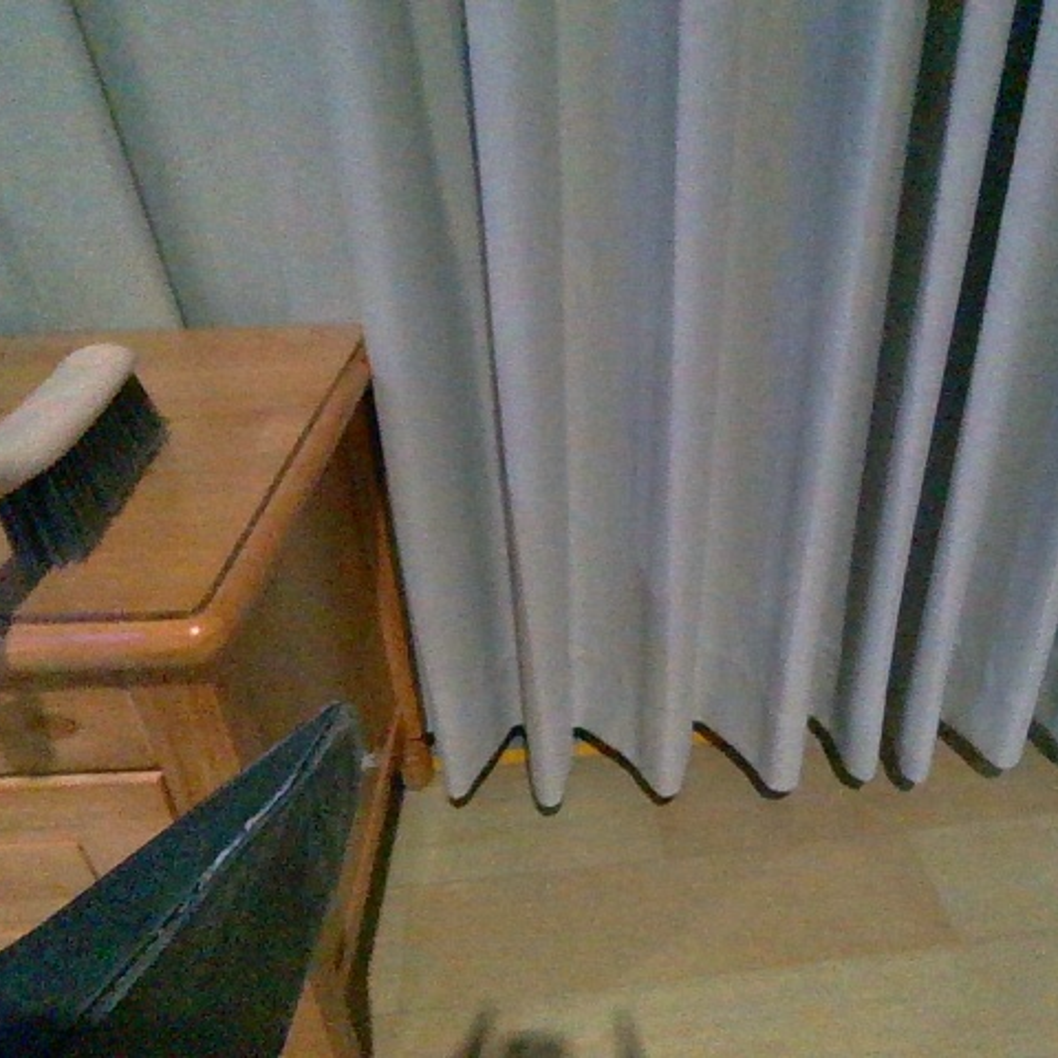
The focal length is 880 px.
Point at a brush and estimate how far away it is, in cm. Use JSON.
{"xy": [58, 468], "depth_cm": 42.1}
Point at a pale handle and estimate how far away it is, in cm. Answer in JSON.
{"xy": [69, 402], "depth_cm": 42.4}
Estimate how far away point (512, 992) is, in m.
0.741
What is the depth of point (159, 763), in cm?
43.2
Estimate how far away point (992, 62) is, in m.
0.589
